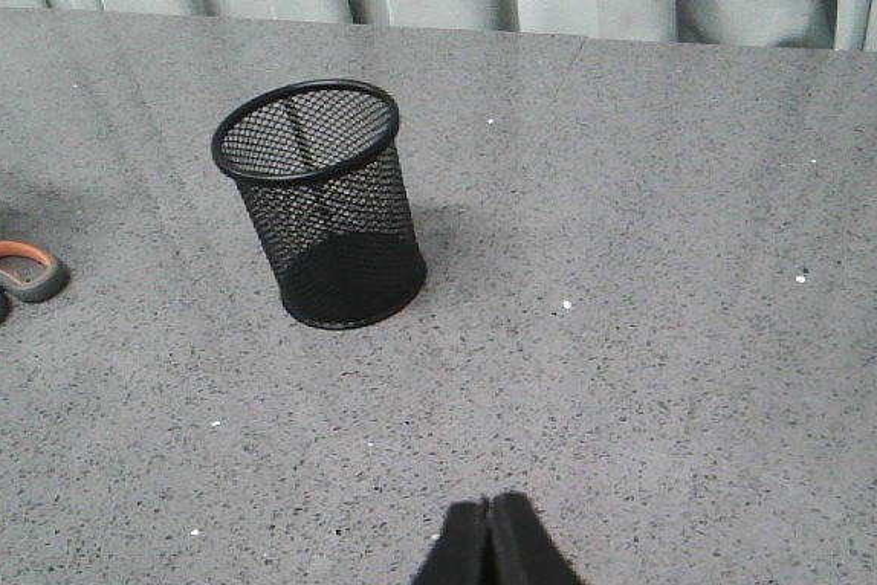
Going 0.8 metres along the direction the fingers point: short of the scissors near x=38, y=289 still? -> nope
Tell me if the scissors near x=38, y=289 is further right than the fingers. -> nope
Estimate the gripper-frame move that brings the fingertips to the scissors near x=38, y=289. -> left: 0.256 metres, down: 0.048 metres, forward: 0.323 metres
